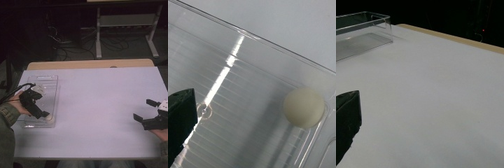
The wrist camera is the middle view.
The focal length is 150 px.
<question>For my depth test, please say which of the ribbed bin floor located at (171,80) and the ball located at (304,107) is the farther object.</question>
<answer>The ribbed bin floor</answer>
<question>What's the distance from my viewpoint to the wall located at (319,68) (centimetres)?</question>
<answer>18.4 centimetres</answer>
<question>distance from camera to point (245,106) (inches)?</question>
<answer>7.3 inches</answer>
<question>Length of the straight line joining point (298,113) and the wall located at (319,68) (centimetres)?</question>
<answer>6.2 centimetres</answer>
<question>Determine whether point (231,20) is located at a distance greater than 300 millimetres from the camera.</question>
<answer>No</answer>
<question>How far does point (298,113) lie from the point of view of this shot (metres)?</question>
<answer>0.173 metres</answer>
